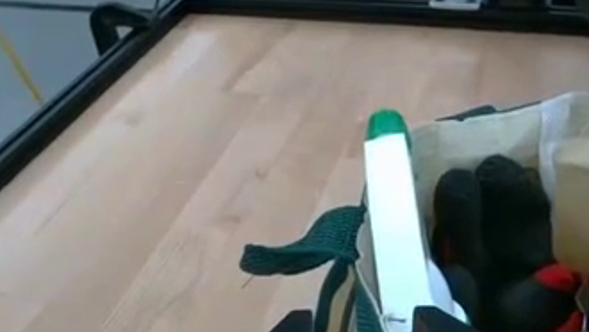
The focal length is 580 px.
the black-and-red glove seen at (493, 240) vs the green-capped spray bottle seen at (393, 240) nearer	The green-capped spray bottle.
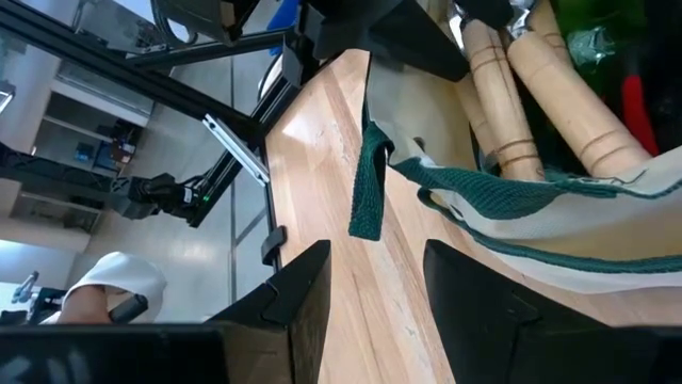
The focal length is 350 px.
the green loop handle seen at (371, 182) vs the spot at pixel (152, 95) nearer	The green loop handle seen at (371, 182).
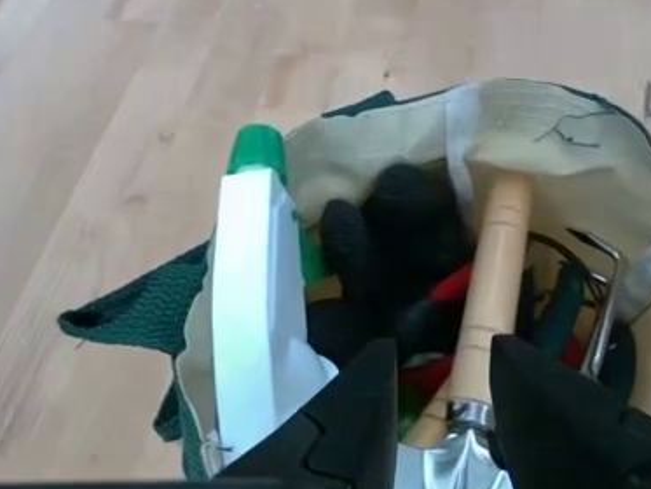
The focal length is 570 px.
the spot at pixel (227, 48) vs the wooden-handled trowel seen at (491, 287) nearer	The wooden-handled trowel seen at (491, 287).
